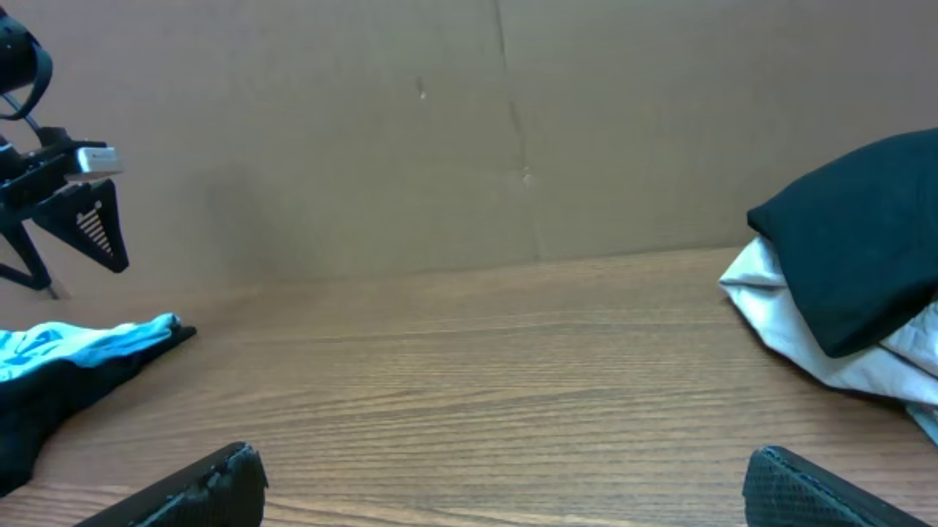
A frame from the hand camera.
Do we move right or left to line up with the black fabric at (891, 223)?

Hmm, right.

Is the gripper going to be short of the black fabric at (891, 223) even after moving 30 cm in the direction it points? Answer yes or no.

No.

